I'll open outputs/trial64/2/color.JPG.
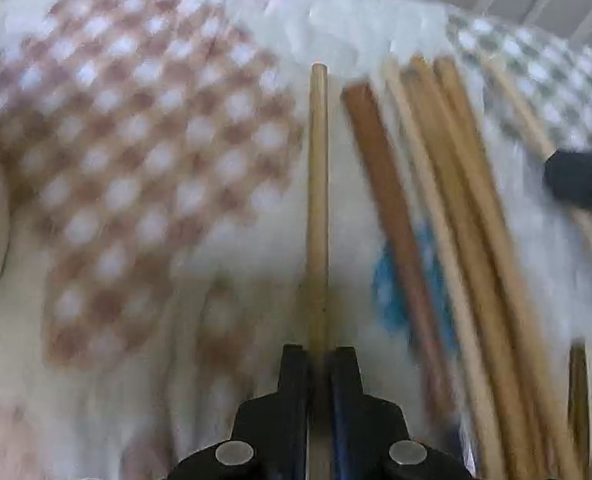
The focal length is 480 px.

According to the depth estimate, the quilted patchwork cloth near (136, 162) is 14 cm from the camera.
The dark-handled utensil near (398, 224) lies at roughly 15 cm from the camera.
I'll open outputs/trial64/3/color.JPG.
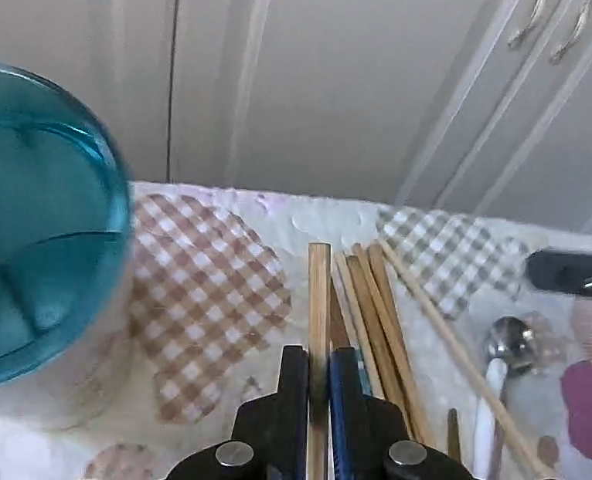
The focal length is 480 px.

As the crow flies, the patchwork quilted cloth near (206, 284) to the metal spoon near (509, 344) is 19 cm.
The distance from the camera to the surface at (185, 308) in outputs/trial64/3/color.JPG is 27 cm.
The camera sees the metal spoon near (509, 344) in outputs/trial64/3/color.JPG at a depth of 28 cm.
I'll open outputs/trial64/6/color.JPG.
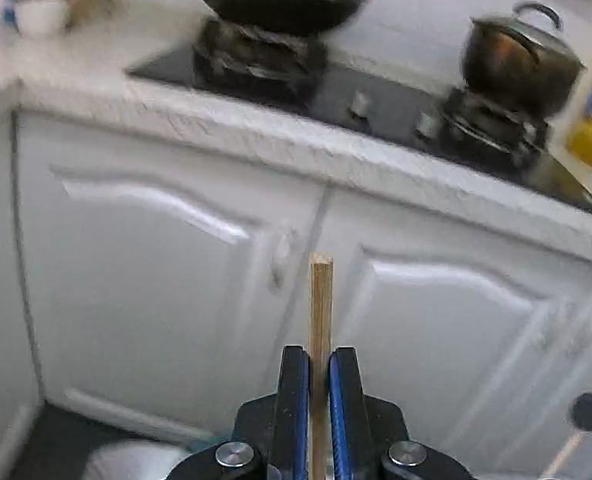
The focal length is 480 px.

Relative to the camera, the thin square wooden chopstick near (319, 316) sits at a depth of 13 cm.
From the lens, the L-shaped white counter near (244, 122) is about 54 cm away.
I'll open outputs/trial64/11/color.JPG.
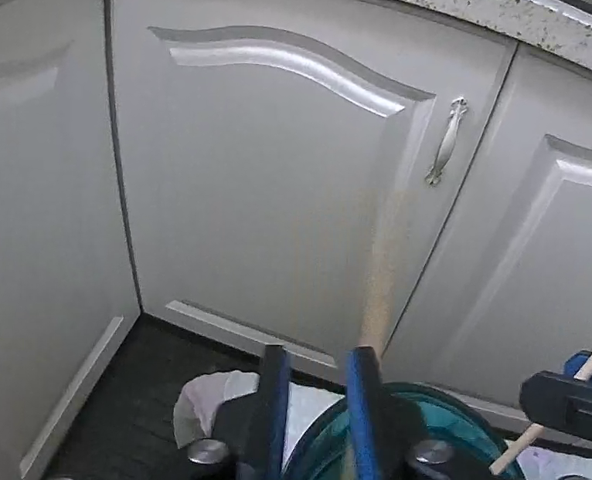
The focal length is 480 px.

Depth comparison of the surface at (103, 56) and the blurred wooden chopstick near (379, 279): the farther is the blurred wooden chopstick near (379, 279).
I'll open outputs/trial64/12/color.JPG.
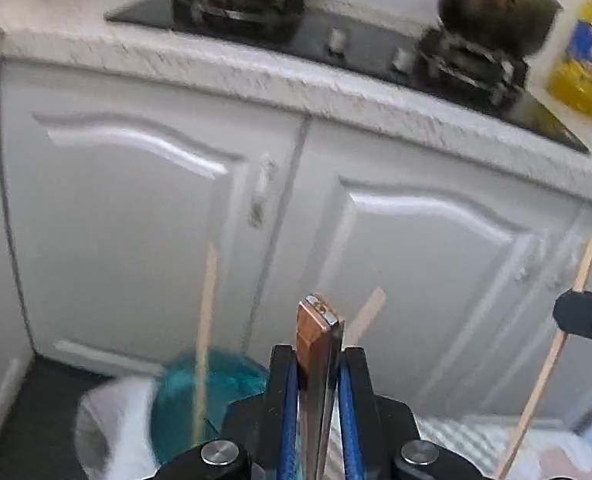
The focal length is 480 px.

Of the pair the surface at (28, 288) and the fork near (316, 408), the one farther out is the surface at (28, 288).
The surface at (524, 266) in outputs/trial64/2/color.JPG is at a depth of 15 cm.
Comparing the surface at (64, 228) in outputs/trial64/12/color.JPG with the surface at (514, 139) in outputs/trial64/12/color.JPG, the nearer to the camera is the surface at (514, 139) in outputs/trial64/12/color.JPG.
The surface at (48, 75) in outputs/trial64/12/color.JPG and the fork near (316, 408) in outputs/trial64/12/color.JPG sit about 61 cm from each other.
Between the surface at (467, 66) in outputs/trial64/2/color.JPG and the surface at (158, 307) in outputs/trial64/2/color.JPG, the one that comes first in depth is the surface at (158, 307) in outputs/trial64/2/color.JPG.
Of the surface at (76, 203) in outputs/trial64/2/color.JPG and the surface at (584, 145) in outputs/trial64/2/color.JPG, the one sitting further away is the surface at (584, 145) in outputs/trial64/2/color.JPG.
